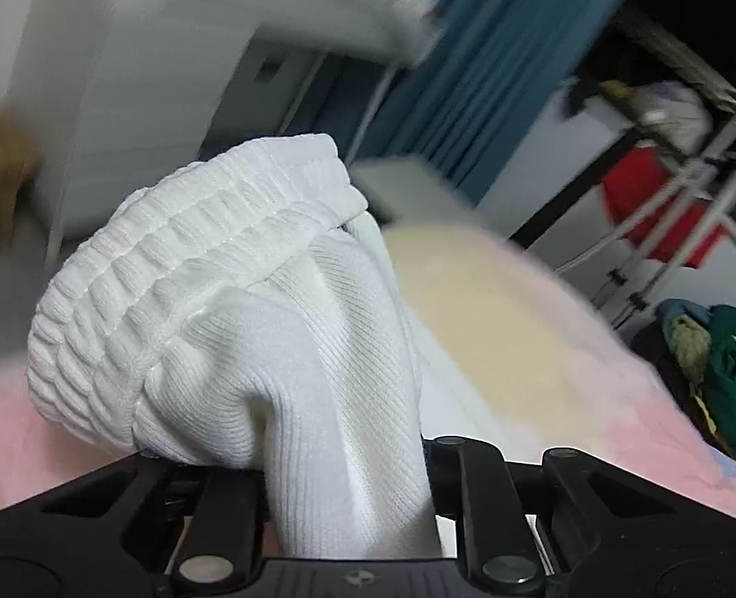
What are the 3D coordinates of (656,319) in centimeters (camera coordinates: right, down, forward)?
(91.2, 6.5, 146.4)

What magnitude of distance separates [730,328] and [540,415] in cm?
120.6

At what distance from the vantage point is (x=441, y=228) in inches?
24.69

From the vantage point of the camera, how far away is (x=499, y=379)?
46.0 cm

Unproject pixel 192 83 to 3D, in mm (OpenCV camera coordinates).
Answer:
(-394, -484, 1050)

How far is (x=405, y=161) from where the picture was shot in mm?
1545

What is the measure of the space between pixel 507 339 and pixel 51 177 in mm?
975

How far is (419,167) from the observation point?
5.109ft

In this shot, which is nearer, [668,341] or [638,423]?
[638,423]

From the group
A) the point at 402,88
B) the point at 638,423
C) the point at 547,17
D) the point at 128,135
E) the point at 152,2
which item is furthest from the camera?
the point at 402,88

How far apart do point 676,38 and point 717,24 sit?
19.8 cm

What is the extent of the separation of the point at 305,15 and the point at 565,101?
988 mm

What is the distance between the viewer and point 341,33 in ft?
4.32

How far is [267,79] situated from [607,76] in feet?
4.95

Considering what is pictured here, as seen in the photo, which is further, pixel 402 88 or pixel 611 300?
pixel 402 88

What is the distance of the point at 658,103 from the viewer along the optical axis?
190.5 cm

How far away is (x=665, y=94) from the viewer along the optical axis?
188.9cm

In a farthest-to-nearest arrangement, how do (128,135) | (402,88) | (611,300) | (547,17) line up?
(402,88)
(547,17)
(611,300)
(128,135)

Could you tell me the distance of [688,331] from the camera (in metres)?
1.35

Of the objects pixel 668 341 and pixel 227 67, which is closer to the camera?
pixel 227 67

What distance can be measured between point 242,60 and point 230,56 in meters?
0.67

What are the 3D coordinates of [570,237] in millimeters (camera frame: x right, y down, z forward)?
(656, -199, 1585)

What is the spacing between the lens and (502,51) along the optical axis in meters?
1.62
